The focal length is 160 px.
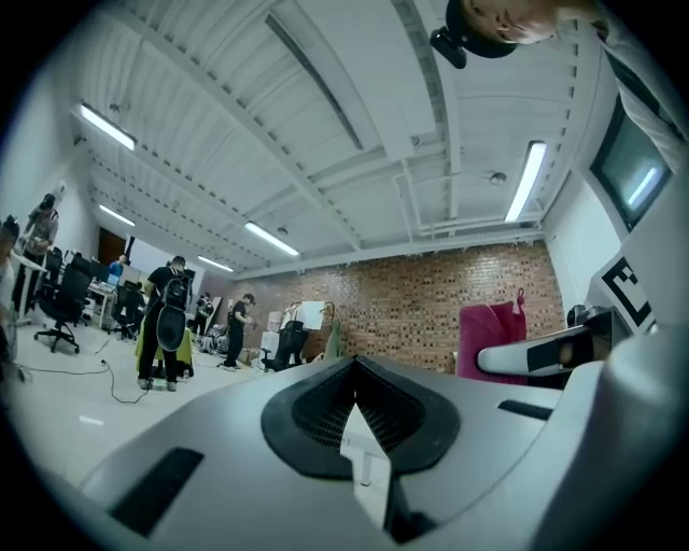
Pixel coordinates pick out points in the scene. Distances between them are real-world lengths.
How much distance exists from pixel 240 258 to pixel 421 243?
5268 millimetres

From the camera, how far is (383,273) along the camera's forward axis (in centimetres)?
295.1

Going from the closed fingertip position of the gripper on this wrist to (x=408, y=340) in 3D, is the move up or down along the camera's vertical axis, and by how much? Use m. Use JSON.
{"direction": "down", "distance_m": 0.950}

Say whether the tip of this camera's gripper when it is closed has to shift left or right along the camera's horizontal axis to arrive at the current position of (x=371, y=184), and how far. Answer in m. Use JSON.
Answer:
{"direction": "right", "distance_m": 0.271}

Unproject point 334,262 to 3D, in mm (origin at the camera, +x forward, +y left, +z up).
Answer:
(3550, 381, 303)

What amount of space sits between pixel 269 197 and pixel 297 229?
2.956 ft

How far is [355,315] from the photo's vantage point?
2.89 metres

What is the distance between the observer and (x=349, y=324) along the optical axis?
2892 mm

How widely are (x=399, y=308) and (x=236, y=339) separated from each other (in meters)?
3.06

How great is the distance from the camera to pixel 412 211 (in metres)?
2.36

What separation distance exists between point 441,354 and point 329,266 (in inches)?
106.85

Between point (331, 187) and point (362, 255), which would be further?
point (362, 255)

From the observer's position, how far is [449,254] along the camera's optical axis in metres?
2.53

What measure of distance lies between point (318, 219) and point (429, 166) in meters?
1.95

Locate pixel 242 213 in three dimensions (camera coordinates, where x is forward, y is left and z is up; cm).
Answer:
(273.6, 212.4, 121.7)

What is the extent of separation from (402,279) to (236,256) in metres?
4.98

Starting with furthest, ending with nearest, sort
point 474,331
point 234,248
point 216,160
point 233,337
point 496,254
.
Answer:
point 234,248, point 233,337, point 496,254, point 216,160, point 474,331

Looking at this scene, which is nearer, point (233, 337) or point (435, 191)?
point (435, 191)

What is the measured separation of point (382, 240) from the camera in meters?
3.26

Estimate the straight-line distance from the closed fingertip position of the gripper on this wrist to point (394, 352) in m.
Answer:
2.63

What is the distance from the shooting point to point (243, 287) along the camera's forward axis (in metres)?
5.03

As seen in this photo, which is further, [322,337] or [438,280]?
[322,337]

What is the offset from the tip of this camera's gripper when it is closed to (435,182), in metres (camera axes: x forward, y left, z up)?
(1.762, -1.108, 1.304)

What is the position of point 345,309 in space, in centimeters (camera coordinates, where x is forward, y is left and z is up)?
(303.5, 12.5, -63.4)

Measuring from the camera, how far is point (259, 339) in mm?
3815

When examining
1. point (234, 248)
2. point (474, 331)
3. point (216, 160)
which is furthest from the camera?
point (234, 248)

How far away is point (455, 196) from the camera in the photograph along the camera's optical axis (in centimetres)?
181.2
